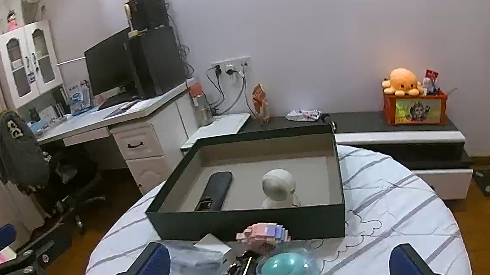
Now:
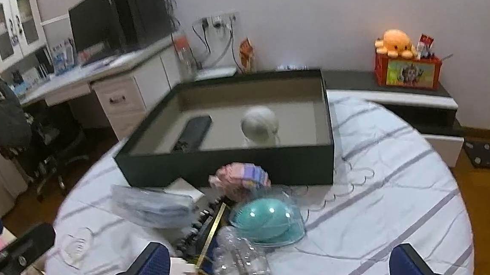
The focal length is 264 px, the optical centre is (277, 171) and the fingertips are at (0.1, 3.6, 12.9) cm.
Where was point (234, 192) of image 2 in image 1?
[259, 247]
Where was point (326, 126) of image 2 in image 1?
[338, 185]
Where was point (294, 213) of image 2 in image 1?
[312, 264]
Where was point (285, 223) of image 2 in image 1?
[304, 273]
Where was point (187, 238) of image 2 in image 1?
out of view
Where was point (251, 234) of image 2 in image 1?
out of view
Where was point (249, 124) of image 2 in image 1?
[269, 185]
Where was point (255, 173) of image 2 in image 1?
[277, 231]
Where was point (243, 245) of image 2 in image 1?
out of view
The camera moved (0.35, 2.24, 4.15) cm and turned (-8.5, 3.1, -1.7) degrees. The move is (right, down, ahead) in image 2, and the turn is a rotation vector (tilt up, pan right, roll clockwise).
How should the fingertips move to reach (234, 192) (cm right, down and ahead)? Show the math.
In image 1: (259, 247)
Lens distortion: too large to triangulate
Depth by eye: about 27.7 cm
Right of the camera = (x - centre x) * depth / focal length = (234 - 277) * 27.7 / 264 = -4.5 cm
Down from the camera = (y - centre y) * depth / focal length = (192 - 171) * 27.7 / 264 = 2.2 cm
Offset = (right, down, depth) - fingertips = (-4.5, 2.2, 27.7) - (0.1, 3.6, 12.9) = (-4.6, -1.4, 14.8) cm
Is that point where the fingertips would close? no
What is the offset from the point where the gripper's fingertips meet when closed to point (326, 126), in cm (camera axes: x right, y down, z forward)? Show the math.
In image 1: (338, 185)
Lens distortion: too large to triangulate
Depth by eye: about 35.3 cm
Right of the camera: about 6.6 cm
Down from the camera: about -6.3 cm
Offset = (right, down, depth) - fingertips = (6.6, -6.3, 35.3) - (0.1, 3.6, 12.9) = (6.5, -9.9, 22.4) cm
Is that point where the fingertips would close? no
